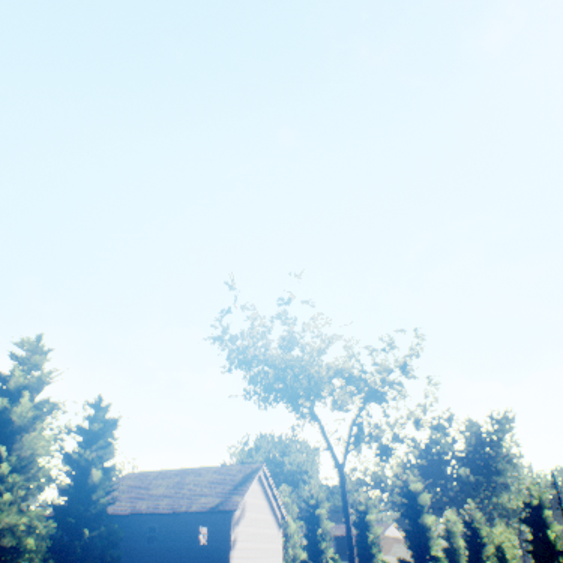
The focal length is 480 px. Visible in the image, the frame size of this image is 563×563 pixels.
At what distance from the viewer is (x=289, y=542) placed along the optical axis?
2835 inches

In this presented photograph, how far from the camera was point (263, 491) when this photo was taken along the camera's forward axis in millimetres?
43205

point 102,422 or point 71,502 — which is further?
point 102,422

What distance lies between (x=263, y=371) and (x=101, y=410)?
13.6 m

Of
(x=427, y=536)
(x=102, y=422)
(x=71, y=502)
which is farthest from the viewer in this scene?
(x=427, y=536)

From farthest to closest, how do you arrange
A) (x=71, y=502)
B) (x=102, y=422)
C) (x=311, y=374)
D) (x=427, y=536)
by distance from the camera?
(x=427, y=536)
(x=311, y=374)
(x=102, y=422)
(x=71, y=502)

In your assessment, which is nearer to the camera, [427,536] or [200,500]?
[200,500]

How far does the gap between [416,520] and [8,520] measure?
4050cm

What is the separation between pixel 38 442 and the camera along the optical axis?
77.7ft

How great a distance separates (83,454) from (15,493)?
6964 millimetres

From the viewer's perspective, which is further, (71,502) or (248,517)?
(248,517)

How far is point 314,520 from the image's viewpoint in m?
52.2

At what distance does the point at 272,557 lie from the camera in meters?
42.0

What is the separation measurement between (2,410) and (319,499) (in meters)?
40.1

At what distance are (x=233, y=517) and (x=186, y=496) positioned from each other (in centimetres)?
560

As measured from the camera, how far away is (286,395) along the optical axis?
1396 inches

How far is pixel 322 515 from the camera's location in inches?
2069

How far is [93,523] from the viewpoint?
2779cm

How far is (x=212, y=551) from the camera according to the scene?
36337 millimetres

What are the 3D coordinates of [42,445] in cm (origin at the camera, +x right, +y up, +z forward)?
(-1250, -872, 2379)

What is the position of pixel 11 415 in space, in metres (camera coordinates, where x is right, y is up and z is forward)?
(-13.43, -6.80, 22.56)

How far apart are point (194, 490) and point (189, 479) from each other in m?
2.27

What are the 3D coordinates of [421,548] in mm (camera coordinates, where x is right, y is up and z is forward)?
(13643, -26972, 47278)
